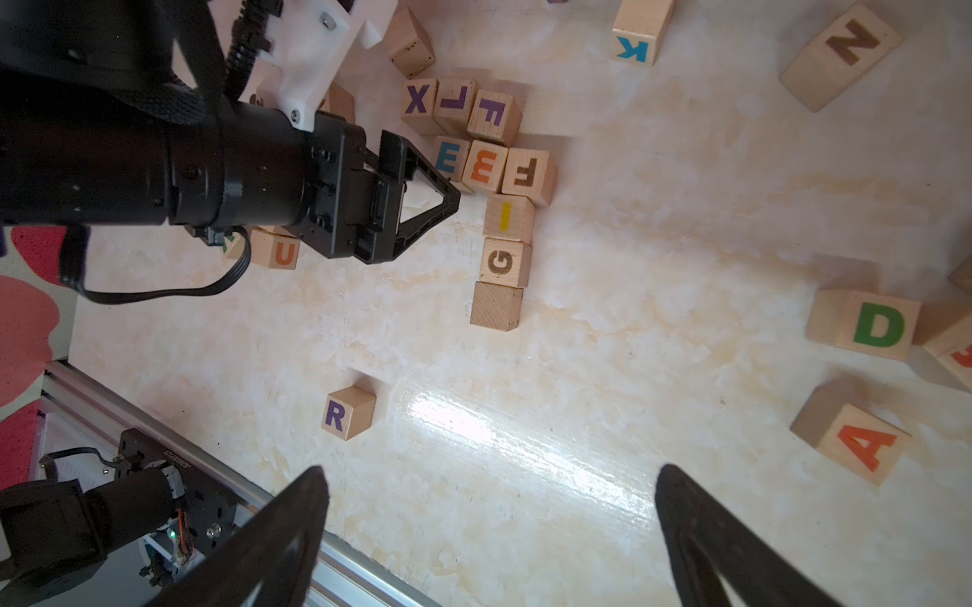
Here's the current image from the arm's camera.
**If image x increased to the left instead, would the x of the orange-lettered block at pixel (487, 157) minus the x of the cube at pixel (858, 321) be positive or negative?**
positive

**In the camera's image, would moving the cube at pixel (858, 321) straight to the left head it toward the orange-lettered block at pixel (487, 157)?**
yes

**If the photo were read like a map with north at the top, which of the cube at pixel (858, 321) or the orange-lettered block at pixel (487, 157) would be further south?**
the cube

